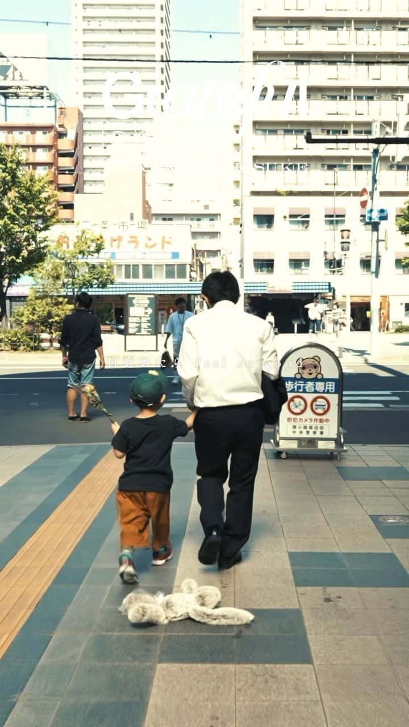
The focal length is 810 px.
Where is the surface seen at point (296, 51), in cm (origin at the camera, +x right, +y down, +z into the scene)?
(731, -2469, 6431)

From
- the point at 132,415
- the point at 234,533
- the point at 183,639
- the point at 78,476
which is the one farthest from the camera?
the point at 132,415

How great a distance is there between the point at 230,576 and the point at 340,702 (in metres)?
1.59

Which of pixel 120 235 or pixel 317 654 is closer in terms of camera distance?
pixel 317 654

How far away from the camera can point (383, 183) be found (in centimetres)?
6388

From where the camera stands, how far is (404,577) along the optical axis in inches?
180

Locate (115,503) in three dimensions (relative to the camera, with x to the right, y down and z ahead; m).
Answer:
(-0.72, 1.13, 6.55)

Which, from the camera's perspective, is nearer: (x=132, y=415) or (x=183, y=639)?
(x=183, y=639)

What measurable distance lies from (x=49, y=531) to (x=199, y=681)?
2576mm

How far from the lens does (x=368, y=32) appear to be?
64.8 meters

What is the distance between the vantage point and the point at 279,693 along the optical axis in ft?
10.4

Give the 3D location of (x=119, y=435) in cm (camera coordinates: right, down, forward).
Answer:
(-49, 41, 462)

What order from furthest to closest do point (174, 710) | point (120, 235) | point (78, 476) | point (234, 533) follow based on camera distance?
point (120, 235) → point (78, 476) → point (234, 533) → point (174, 710)

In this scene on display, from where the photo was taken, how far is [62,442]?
396 inches

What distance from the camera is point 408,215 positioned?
38594mm

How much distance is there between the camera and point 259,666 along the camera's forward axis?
340 cm

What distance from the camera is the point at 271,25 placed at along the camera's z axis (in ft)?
212

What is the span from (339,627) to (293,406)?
4799mm

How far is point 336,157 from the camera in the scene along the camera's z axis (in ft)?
214

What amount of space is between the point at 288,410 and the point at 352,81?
6217 centimetres

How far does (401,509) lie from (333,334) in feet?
113

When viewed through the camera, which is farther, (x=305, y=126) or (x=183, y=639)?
(x=305, y=126)

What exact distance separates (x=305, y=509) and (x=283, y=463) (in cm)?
206
